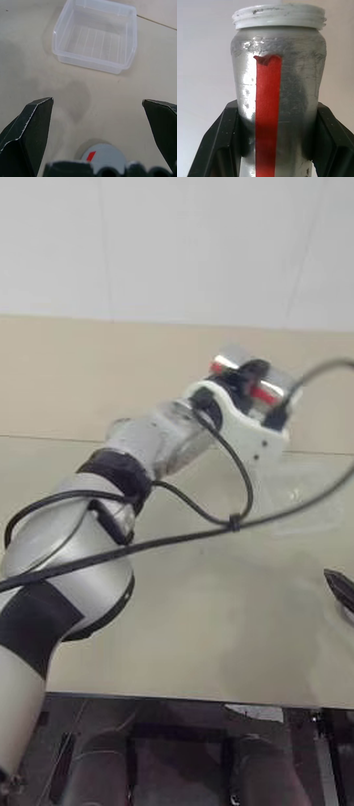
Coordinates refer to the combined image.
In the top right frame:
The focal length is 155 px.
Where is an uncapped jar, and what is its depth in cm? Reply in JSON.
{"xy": [278, 102], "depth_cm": 6.1}
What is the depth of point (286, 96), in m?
0.060
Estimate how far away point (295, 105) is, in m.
0.062
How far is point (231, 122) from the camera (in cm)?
6.7
